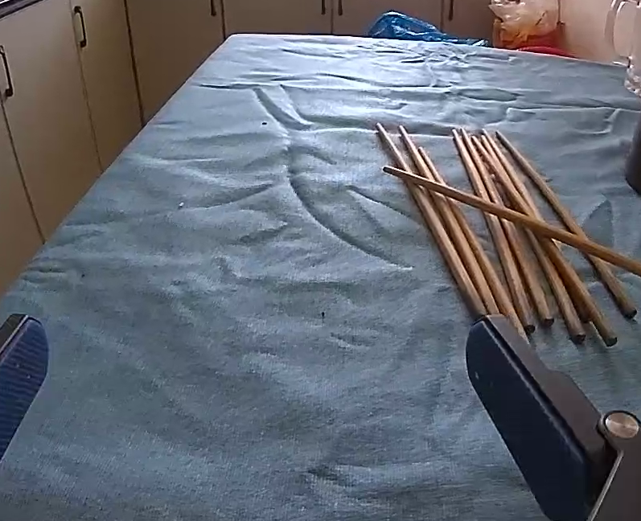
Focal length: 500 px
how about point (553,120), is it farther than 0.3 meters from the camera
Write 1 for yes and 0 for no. 1
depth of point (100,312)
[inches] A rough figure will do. 10 inches
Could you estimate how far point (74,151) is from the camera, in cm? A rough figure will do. 128 centimeters
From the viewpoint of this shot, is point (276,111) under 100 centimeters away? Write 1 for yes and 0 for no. 1
